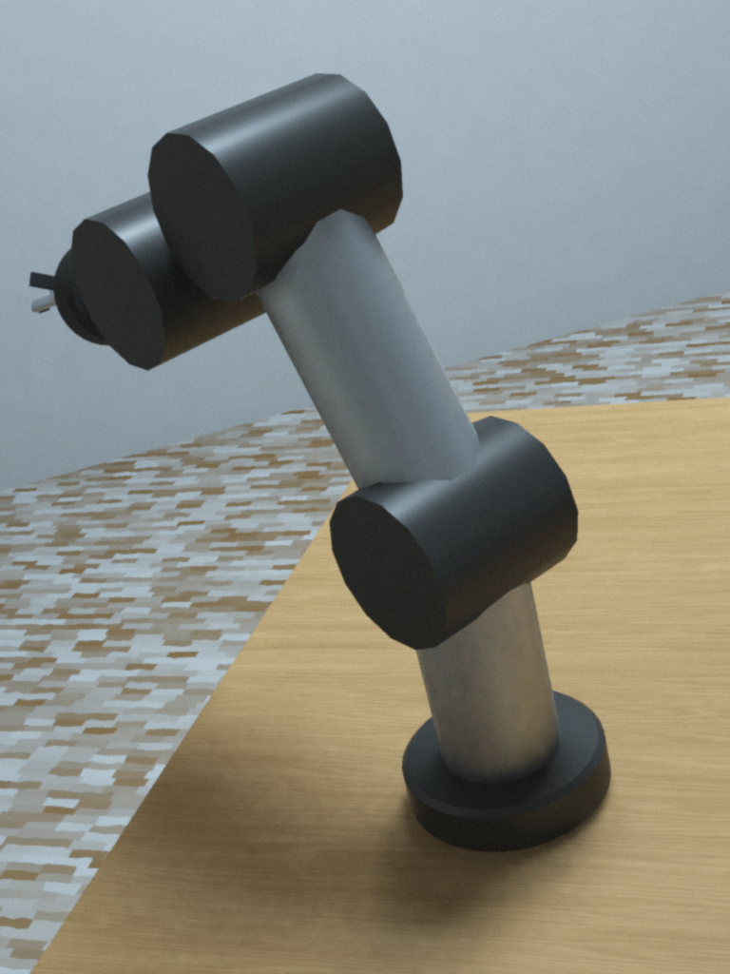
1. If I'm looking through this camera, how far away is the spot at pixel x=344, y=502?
88.7 centimetres or so.
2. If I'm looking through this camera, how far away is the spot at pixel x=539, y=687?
94.1 centimetres or so.
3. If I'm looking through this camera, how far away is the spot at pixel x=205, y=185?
84.5 centimetres or so.
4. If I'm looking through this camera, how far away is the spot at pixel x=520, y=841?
93.8 centimetres or so.
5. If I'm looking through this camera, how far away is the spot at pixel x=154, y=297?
91.7 centimetres or so.
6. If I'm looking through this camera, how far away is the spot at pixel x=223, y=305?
95.3 centimetres or so.
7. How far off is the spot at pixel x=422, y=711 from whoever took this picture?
The depth is 110.1 centimetres.
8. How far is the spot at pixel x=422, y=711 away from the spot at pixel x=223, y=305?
roughly 34.2 centimetres
